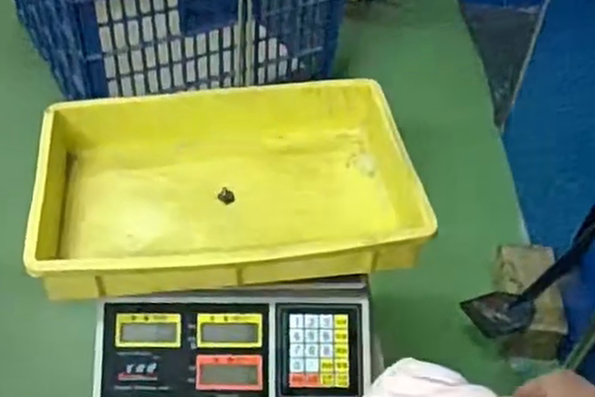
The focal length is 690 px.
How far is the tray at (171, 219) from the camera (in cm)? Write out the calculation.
Opposite edges: (23, 248), (434, 211)
Real size ≈ 41.6 cm
Size in pixels = √((434 − 23)² + (248 − 211)²) = 413 px
Depth = focal length × real size / size in pixels = 690 × 41.6 / 413 = 69.5 cm
